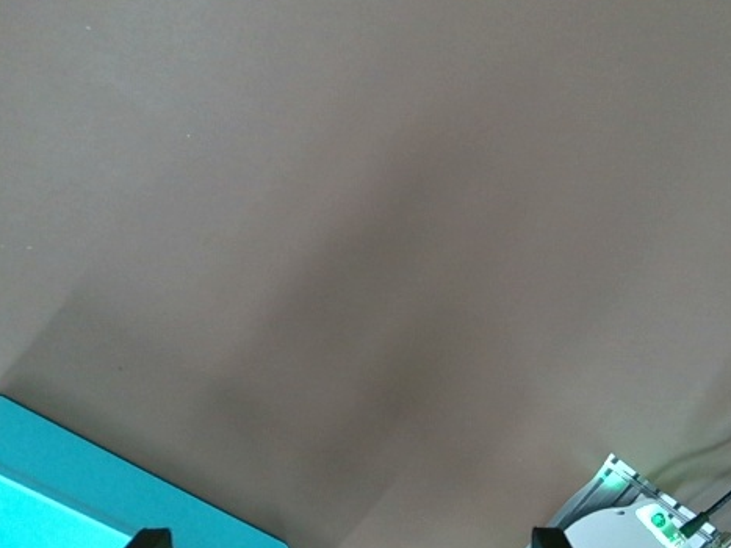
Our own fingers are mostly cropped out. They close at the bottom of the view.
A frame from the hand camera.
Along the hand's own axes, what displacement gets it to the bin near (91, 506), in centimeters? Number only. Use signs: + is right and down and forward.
(-21.1, 10.7, 27.0)
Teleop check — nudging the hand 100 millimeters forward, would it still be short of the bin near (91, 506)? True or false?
true
